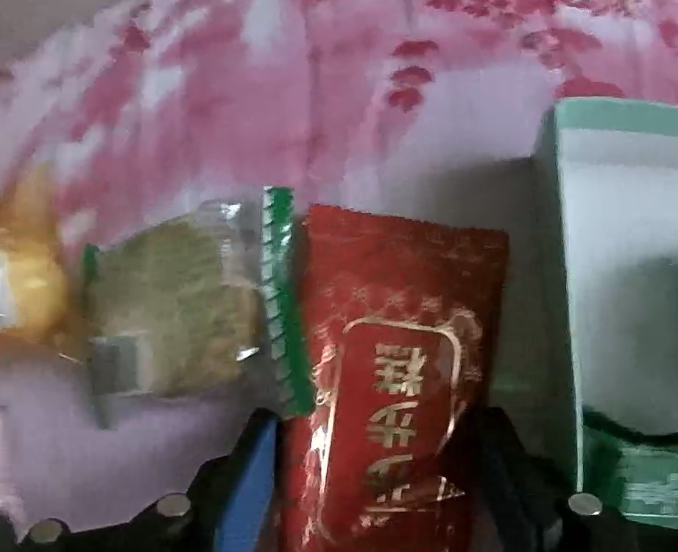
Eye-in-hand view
**Question:** Give the pixel coordinates of a green-edged biscuit packet. Not visible? Then just say "null".
**Answer:** [189, 318]

**Question:** Could you estimate how far the surface at [537, 213] is from the camera in centimetres? Number only.
**Answer:** 12.6

**Question:** Can you see a dark red packet? Answer yes or no.
**Answer:** yes

